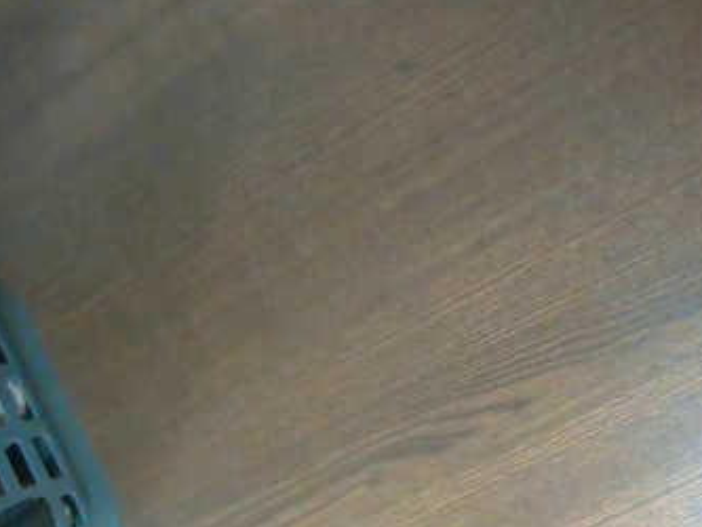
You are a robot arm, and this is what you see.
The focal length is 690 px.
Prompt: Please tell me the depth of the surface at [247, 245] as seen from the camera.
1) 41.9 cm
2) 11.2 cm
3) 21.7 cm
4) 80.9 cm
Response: 1) 41.9 cm

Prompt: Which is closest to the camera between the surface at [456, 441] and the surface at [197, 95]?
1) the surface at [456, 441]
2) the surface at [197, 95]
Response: 1) the surface at [456, 441]

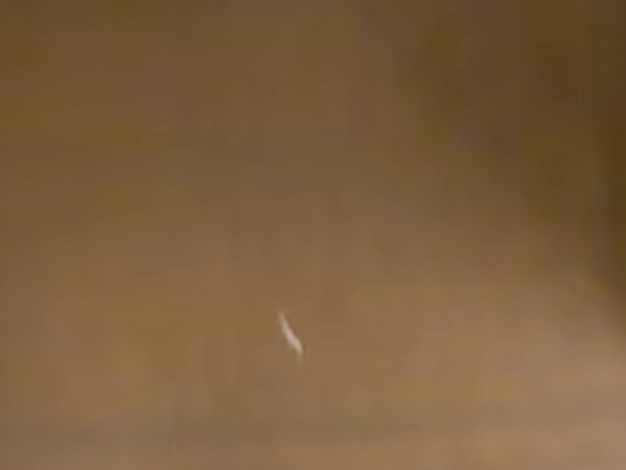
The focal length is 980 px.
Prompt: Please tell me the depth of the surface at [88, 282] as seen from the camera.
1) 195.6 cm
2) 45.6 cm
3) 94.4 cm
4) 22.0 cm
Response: 2) 45.6 cm

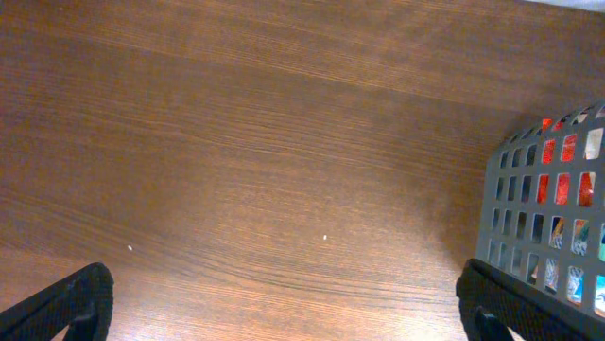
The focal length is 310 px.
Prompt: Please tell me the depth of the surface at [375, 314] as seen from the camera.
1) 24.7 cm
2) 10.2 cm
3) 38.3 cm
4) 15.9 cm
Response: 3) 38.3 cm

